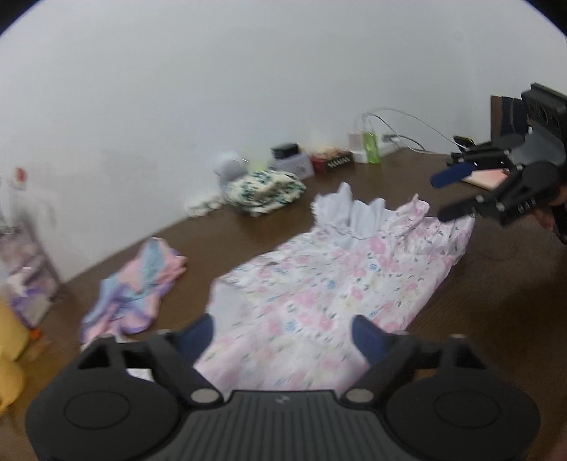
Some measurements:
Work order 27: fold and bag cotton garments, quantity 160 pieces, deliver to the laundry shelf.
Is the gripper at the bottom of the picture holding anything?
It doesn't appear to be holding anything, as its two black fingers are spread apart in front of the cloth.

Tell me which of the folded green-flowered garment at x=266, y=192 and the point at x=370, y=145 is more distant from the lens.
point at x=370, y=145

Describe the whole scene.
A brown table stands against a plain pale wall, with a large white and pink patterned cloth spread across its middle. Smaller bunched cloths and a few little items, one of them bright green, sit toward the back. Dark gripper parts show at the bottom and right edges, and the left side is blurry with purple and yellow shapes.

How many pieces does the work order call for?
160 pieces

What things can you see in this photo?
There are several patterned cloths or garments, a brown table, a few small items near the wall, a black gripper at the bottom and another at the right.

